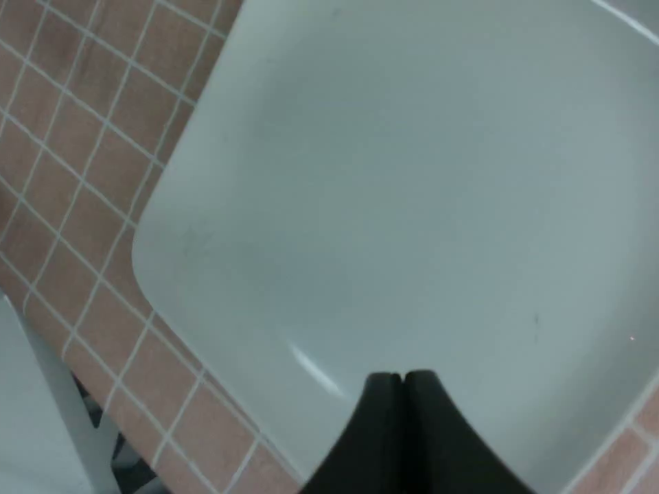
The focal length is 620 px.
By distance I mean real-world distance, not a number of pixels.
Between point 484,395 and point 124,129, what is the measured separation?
27.6 cm

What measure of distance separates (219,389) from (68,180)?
0.609ft

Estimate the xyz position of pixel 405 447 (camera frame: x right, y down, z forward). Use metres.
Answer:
(0.011, 0.030, 0.092)

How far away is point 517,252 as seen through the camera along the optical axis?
0.256m

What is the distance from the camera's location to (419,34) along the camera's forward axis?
288 mm

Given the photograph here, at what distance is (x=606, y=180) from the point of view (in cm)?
23.7

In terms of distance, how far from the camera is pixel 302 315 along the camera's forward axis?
12.46 inches

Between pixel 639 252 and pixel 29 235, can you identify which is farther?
pixel 29 235

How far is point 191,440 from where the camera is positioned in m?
0.356

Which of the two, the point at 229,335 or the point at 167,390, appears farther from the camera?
the point at 167,390

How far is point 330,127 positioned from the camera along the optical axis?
0.313m

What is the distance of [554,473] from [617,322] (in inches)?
2.56

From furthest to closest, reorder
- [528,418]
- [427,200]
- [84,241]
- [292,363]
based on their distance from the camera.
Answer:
[84,241], [292,363], [427,200], [528,418]

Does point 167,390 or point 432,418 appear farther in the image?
point 167,390

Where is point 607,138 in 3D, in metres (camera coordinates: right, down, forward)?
(0.109, -0.042, 0.238)

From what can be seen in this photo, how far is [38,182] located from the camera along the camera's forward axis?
44.8 centimetres

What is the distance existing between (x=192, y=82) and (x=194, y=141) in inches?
1.71

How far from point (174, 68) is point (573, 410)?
0.291 m

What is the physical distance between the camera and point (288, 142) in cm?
32.7

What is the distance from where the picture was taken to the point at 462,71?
0.904 feet

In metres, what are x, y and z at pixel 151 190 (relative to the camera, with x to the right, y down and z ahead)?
(-0.107, -0.034, 0.387)

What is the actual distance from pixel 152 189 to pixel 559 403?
0.865ft

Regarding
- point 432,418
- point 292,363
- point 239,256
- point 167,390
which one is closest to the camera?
point 432,418
